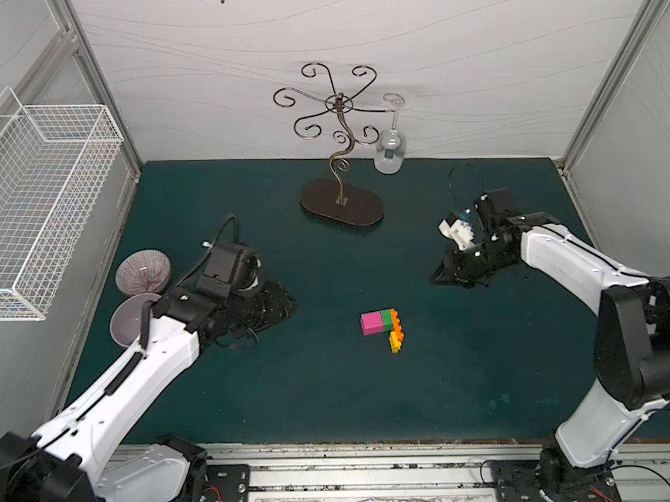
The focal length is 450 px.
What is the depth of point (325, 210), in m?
1.144
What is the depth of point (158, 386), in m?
0.506
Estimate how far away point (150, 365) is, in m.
0.500
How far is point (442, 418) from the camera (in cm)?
82.2
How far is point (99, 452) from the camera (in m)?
0.421
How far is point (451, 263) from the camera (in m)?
0.817
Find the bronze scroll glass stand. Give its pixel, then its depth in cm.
(331, 199), 112.9 cm
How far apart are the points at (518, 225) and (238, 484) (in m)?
0.615
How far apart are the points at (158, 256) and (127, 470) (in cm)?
52.2
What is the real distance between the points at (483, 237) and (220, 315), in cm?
47.1
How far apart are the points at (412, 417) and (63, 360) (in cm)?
71.3
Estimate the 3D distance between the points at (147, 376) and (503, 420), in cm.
64.0
